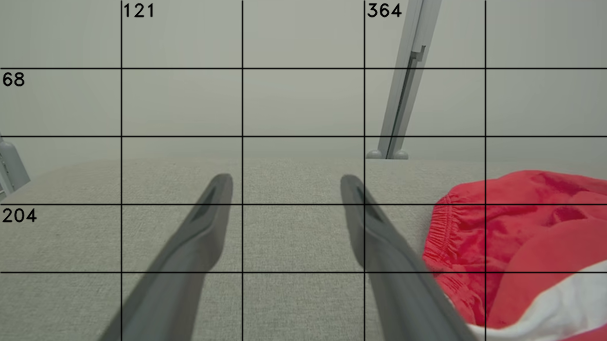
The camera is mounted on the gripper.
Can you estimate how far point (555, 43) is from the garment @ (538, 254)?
Taking depth into account, the garment @ (538, 254) and point (555, 43) are 69.3 cm apart.
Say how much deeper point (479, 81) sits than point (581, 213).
Seen from the camera, point (479, 81) lies further off than point (581, 213) by about 42.7 cm.
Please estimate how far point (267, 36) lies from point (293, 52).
Measured in 3D, the distance from point (267, 36) to point (293, 52) is 6.5 cm.
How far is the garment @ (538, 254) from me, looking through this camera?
Looking through the camera, the garment @ (538, 254) is about 20.9 cm away.
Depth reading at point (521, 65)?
The depth of point (521, 65) is 66.3 cm.
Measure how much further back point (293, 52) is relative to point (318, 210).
The camera's distance to point (293, 52) is greater than its distance to point (318, 210) by 30.3 cm.
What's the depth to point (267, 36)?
Relative to the camera, point (267, 36) sits at a depth of 59.9 cm.
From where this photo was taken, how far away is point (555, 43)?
The distance between the lens and point (555, 43) is 64.0 cm.
